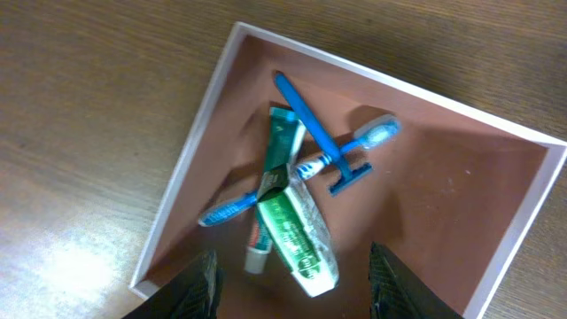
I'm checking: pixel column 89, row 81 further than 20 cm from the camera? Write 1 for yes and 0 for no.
1
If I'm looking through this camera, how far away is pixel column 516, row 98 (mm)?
227 mm
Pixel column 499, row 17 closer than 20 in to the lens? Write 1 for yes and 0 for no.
1
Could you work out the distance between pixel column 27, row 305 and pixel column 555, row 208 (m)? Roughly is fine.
0.53 m
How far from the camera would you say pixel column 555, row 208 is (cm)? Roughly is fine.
22 cm
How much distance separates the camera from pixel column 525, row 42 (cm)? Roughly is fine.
23 cm
